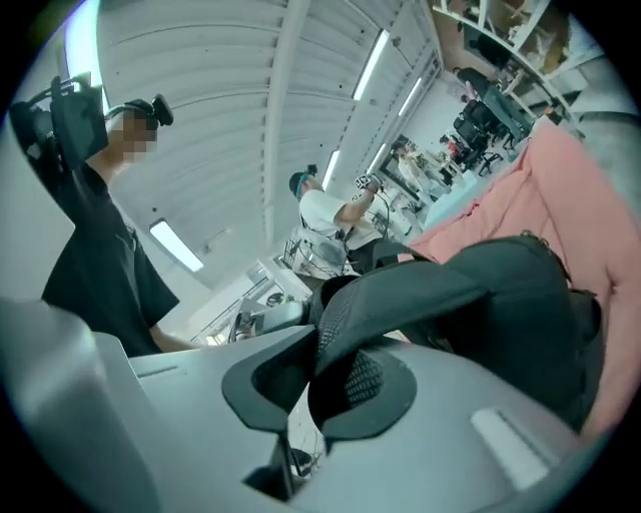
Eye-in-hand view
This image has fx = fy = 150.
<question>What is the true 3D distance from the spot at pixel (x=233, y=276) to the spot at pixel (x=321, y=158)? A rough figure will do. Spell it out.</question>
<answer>Three hundred sixty-three centimetres</answer>
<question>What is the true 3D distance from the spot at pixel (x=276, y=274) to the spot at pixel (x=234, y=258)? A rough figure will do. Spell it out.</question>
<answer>One hundred fourteen centimetres</answer>
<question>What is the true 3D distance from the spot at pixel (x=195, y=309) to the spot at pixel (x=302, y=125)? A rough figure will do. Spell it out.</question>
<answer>Four hundred sixty-eight centimetres</answer>
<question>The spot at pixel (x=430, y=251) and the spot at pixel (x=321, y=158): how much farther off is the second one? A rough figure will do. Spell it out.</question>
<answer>Two hundred seventy-two centimetres</answer>
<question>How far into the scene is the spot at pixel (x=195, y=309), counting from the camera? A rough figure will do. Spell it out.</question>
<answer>Three hundred seven centimetres</answer>
